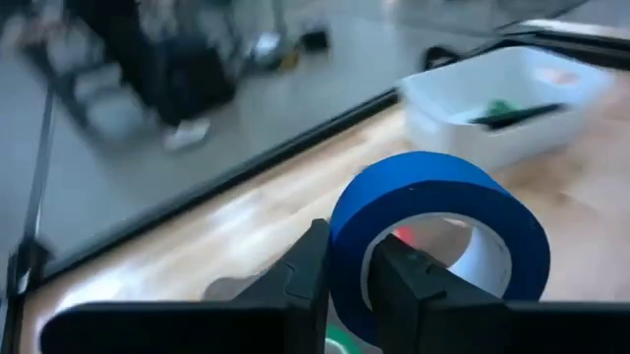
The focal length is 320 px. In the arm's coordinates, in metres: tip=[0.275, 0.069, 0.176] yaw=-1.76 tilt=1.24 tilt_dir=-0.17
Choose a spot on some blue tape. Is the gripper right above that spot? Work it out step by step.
Blue tape: pixel (418, 183)
Going straight down, the gripper lands at: (347, 236)
Offset right in the image ≈ 0.018 m
Offset up in the image ≈ -0.010 m (measured parallel to the ground, though from here the point appears above the landing spot)
Image right, in the arm's axes = (cos(yaw), sin(yaw)) = (cos(-1.76), sin(-1.76)) = (-0.188, -0.982)
Image up, in the arm's axes = (-sin(yaw), cos(yaw)) = (0.982, -0.188)
Move = offset right × image right + offset up × image up = 0.018 × (-0.188, -0.982) + (-0.010) × (0.982, -0.188) = (-0.013, -0.016) m
Goal = tip + move = (0.275, 0.069) + (-0.013, -0.016) = (0.262, 0.053) m
Length of the move = √((-0.013)² + (-0.016)²) = 0.021 m
Lined up (within 0.02 m)? 0.021 ≥ 0.02, so no
